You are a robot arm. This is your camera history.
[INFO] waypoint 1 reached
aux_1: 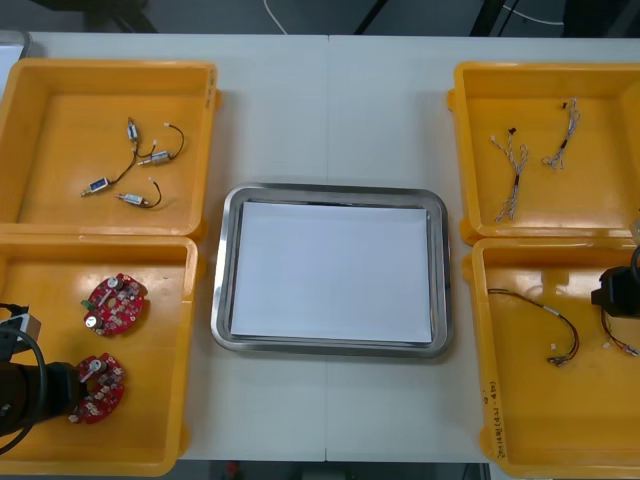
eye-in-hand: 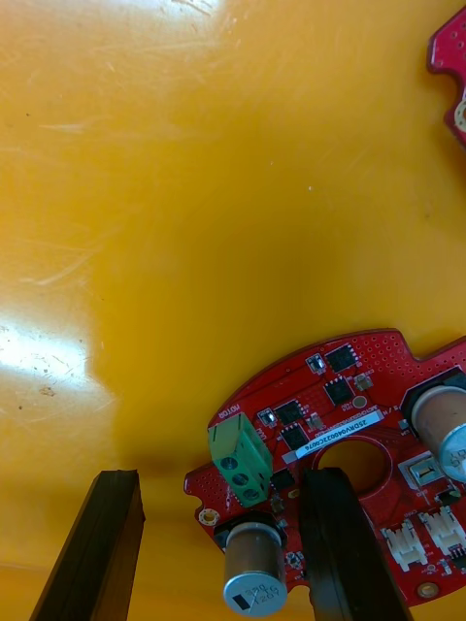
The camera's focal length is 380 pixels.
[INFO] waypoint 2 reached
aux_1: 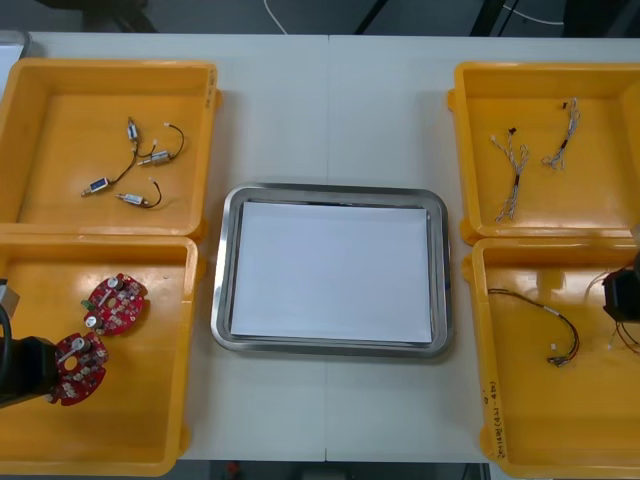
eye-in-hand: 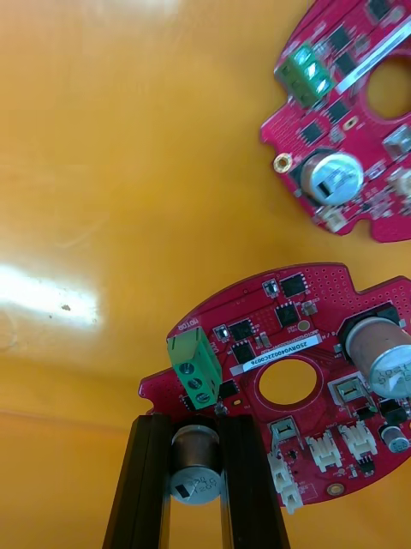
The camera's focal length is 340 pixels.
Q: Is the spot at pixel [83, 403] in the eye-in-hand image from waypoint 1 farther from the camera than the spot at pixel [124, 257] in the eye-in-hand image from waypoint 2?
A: No
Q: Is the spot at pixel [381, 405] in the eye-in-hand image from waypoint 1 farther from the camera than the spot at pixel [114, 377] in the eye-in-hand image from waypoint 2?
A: No
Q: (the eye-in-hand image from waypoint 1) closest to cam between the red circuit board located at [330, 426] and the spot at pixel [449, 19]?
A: The spot at pixel [449, 19]
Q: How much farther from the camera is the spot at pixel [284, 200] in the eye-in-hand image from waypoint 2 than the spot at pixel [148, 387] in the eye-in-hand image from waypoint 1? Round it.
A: 4 cm
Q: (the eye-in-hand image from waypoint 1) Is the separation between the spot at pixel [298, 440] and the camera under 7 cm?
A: No
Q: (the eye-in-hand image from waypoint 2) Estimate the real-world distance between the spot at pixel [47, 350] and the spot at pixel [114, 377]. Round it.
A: Approx. 4 cm
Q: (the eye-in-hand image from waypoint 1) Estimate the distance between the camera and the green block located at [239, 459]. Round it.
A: Approx. 9 cm
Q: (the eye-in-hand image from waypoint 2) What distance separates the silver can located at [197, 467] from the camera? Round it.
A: Approx. 9 cm
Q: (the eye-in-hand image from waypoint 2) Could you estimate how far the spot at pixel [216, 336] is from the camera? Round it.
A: Approx. 10 cm
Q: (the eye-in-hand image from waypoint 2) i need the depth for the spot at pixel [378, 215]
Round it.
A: Approx. 12 cm
